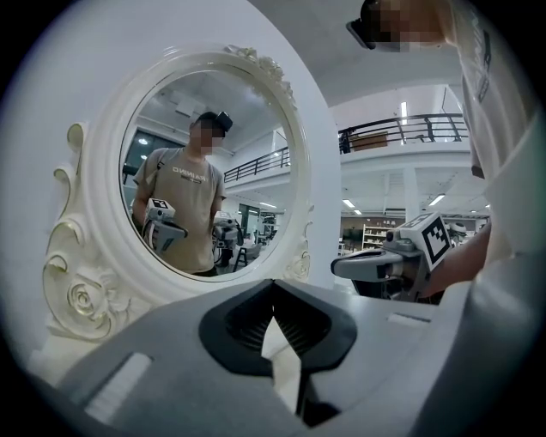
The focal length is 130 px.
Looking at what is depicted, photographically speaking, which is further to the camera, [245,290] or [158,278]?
[158,278]

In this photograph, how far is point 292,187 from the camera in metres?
0.45

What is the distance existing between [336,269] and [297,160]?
15.33 inches

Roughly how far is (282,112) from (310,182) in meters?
0.27

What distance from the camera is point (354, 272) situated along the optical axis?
0.16 m

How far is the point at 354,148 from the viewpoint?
2.64 m

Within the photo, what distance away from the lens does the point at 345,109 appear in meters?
3.03

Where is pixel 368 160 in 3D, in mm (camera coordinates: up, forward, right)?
(1235, 2247, 2033)

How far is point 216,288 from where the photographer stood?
0.723ft

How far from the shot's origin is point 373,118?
268.3 centimetres

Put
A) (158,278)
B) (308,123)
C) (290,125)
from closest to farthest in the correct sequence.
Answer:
(158,278) → (290,125) → (308,123)

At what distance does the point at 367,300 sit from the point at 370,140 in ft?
12.42

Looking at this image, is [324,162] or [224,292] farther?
[324,162]

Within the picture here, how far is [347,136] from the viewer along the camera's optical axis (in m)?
2.75

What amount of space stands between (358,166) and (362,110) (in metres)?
2.34

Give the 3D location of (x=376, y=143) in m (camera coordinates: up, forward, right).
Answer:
(1.731, 2.286, 2.407)

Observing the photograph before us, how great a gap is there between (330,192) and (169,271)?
30.83 inches

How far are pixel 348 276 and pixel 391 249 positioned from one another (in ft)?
0.31

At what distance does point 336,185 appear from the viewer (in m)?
0.85

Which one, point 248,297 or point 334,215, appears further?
point 334,215

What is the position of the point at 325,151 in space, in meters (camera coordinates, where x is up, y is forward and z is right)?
(0.389, 0.674, 0.307)

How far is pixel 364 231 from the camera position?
5.24 meters

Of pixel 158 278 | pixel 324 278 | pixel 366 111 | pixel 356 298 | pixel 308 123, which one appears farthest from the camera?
pixel 366 111
